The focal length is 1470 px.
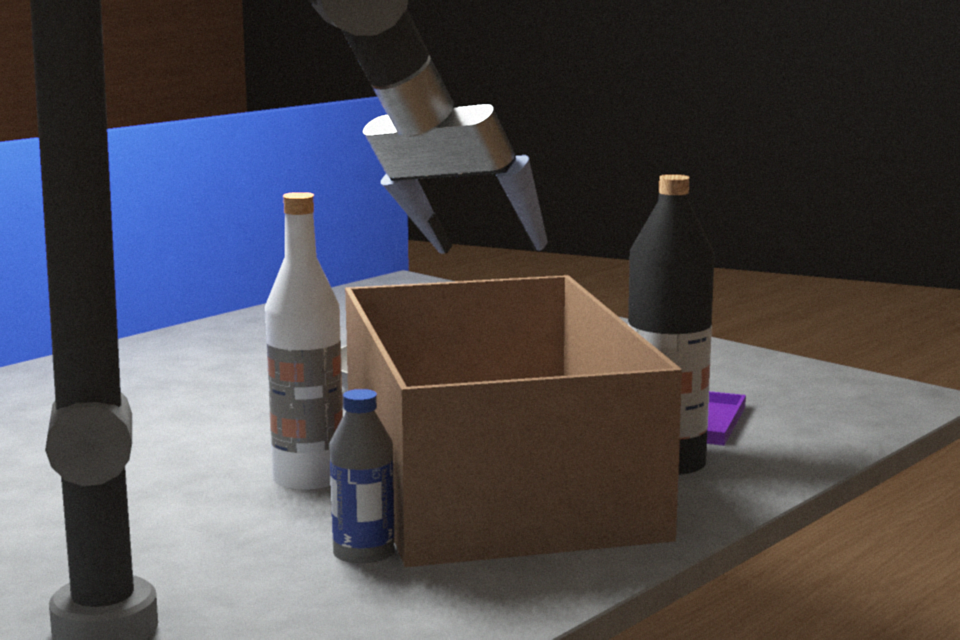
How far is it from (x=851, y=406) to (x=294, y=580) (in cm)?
78.0

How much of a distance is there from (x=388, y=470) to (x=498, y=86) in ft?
13.316

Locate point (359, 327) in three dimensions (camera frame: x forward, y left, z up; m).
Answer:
(1.548, 0.127, -0.008)

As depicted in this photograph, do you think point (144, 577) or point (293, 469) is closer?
point (144, 577)

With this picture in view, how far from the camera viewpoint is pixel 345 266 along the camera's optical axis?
237.2cm

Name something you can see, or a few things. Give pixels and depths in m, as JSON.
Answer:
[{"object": "bottle", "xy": [677, 305], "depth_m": 1.508}]

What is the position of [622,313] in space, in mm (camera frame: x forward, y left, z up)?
(4526, -439, 20)

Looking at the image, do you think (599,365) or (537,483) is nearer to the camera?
(537,483)

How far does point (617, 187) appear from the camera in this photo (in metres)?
5.187

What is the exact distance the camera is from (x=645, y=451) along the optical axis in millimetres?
1360

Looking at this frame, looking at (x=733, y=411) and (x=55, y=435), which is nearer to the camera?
(x=55, y=435)

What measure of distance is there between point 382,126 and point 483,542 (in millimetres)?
410

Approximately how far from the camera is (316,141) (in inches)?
89.76

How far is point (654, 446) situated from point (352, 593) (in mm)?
308

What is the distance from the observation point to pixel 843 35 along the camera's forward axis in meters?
4.754

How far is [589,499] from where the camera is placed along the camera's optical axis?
1.360 m

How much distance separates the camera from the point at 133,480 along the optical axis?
5.074 feet

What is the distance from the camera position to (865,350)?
4.130 meters
